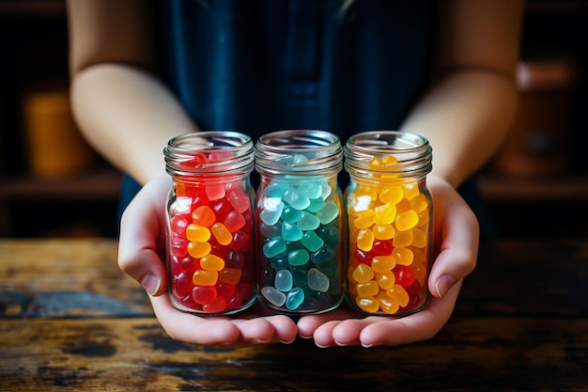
Q: The glass jar seen at (300, 222) to the yellow candy jar seen at (389, 223), how far? Tell me briefly.
A: About 5.3 cm apart.
Q: What's the range from the camera to the red candy jar seen at (210, 222)? Tell me briefly.
A: Roughly 60.2 cm from the viewpoint.
Q: How far does the glass jar seen at (300, 222) lie from the point of view of this shot? Tell me briefly.
A: 60.3 cm or so.
Q: Find the distance between the yellow candy jar seen at (389, 223) and the camera. Tell me briefly.
A: Depth: 60.1 cm.
Q: How far would I have to move to get from the red candy jar seen at (210, 222) to the spot at pixel (116, 316) in a straight line? Tell me briefly.
A: About 12.1 cm, straight-line.
